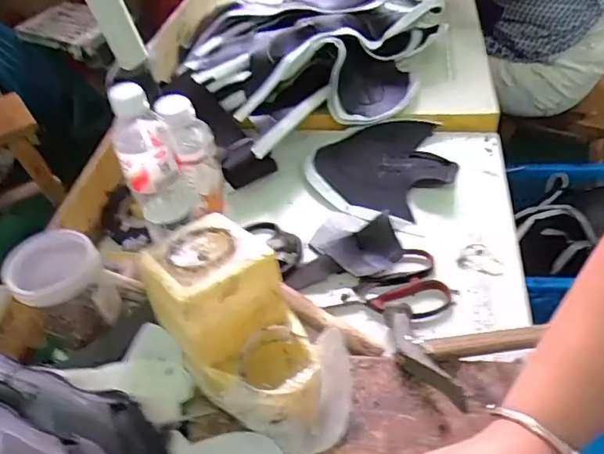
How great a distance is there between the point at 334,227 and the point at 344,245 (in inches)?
1.63

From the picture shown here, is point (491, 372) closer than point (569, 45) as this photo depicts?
Yes

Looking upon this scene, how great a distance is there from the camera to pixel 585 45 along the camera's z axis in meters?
1.122

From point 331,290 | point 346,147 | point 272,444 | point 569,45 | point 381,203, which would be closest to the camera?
point 272,444

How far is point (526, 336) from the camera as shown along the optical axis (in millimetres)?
530

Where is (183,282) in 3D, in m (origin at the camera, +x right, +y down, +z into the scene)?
(-0.104, 0.048, 0.470)

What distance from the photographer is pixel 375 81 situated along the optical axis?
2.807 ft

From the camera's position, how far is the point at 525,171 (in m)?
1.216

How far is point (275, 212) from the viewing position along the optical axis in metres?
0.732

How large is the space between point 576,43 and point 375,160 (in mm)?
638

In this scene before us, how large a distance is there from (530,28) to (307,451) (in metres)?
1.029

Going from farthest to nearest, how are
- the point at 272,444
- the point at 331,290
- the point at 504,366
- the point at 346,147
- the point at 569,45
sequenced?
the point at 569,45
the point at 346,147
the point at 331,290
the point at 504,366
the point at 272,444

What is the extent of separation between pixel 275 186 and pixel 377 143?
17.7cm

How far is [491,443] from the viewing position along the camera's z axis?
0.310 meters

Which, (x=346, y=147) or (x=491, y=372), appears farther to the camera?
(x=346, y=147)

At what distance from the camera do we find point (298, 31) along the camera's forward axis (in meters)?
0.798

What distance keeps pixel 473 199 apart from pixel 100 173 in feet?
1.613

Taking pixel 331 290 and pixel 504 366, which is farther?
pixel 331 290

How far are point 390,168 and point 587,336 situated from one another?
46.8 cm

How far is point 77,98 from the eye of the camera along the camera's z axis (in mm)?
1880

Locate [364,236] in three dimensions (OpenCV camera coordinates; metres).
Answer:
(0.078, 0.012, 0.661)

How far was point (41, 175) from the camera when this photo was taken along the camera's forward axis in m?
1.455

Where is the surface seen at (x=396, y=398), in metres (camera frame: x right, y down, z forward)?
(0.087, 0.158, 0.497)
